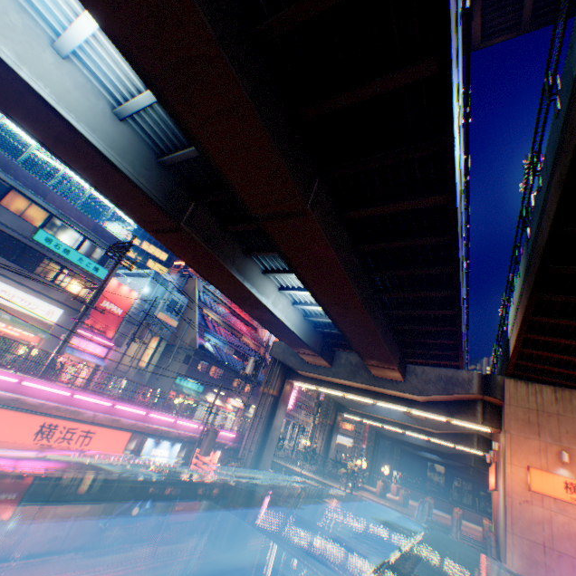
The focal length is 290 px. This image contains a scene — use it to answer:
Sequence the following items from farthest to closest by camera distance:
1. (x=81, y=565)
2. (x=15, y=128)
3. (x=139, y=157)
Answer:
(x=15, y=128) > (x=81, y=565) > (x=139, y=157)

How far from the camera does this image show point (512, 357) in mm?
15291

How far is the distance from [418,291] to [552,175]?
19.5 ft

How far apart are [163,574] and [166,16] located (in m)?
23.3

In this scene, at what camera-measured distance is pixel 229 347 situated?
41.7m

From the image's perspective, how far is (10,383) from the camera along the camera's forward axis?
1258 cm

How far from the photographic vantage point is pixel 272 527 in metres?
5.64

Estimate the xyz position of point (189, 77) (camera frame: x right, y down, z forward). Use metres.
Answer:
(-1.94, -4.17, 5.74)

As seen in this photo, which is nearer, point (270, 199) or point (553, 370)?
point (270, 199)

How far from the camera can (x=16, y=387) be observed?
12.7 meters

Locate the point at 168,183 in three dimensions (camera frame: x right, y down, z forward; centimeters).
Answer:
(-430, -376, 1041)

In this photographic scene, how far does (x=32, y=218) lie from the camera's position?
21697 millimetres

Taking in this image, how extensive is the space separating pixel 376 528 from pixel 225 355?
24.6 meters

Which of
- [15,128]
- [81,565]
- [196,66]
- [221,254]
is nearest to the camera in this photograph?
[196,66]

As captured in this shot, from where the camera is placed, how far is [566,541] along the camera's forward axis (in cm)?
1306

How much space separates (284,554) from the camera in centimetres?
1351

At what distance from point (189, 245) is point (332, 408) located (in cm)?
3027

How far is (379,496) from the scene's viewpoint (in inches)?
891

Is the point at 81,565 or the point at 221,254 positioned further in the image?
the point at 81,565

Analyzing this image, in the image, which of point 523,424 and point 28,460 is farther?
point 523,424

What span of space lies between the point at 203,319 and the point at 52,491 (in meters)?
34.0

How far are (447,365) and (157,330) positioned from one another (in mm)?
28051

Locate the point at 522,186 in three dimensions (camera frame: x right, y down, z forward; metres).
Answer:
(13.31, -5.79, 16.46)
